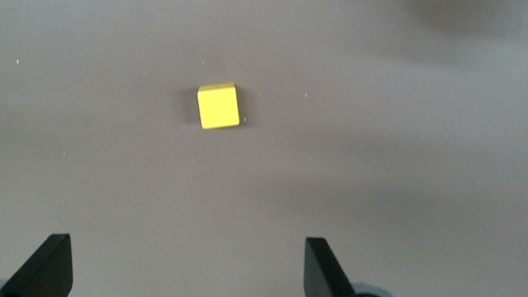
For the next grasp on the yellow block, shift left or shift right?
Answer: Confirmed: right.
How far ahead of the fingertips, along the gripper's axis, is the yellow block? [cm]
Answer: Around 35.3cm to go.
